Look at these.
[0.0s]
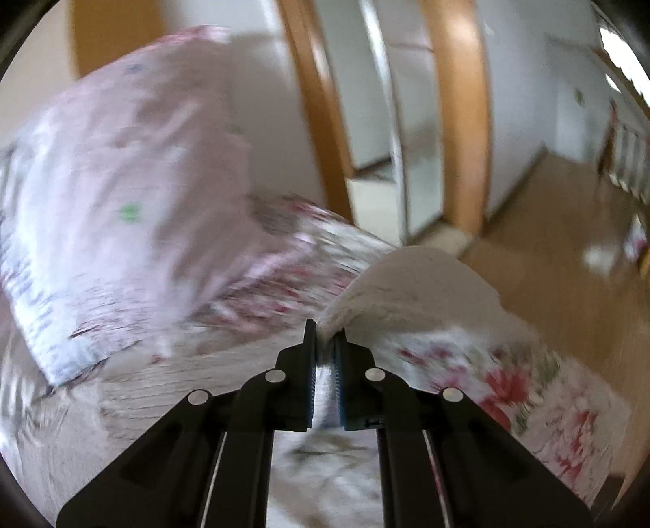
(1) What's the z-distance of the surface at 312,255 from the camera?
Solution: 27.2 cm
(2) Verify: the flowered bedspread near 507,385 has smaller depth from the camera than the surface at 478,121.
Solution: yep
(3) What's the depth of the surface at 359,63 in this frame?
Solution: 103.8 cm
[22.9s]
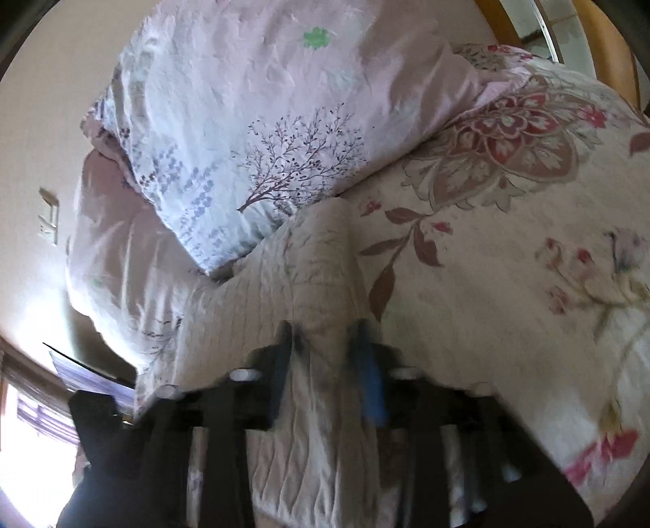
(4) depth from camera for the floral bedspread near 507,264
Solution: 10.8 cm
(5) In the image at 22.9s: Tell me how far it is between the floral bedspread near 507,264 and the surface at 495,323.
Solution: 3.3 cm
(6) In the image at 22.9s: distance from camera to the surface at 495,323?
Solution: 9.9 cm
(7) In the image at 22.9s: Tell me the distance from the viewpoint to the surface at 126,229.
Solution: 29.9 cm
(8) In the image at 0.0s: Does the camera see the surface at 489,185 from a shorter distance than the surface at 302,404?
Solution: nope
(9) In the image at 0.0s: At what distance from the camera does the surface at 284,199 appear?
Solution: 36.3 cm
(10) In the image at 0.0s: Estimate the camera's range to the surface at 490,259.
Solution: 103.4 cm
